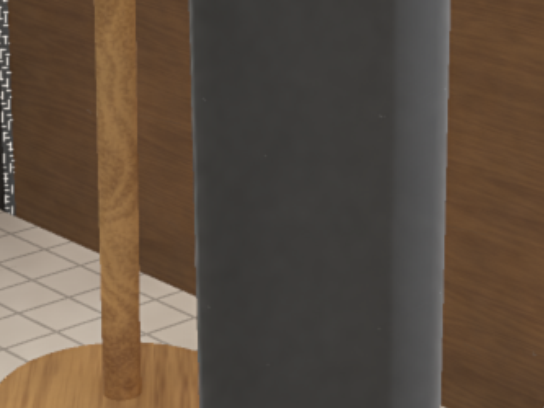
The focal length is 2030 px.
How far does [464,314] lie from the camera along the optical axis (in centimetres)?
121.8

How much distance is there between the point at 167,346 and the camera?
1244mm

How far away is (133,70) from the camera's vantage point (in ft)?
3.642

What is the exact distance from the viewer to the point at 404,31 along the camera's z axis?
526 millimetres

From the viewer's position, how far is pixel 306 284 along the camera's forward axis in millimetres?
544

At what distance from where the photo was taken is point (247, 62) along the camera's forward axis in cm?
52.8

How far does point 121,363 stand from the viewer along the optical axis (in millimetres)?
1164

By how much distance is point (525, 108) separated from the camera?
1.144 m

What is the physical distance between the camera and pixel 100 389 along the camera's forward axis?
118.6cm
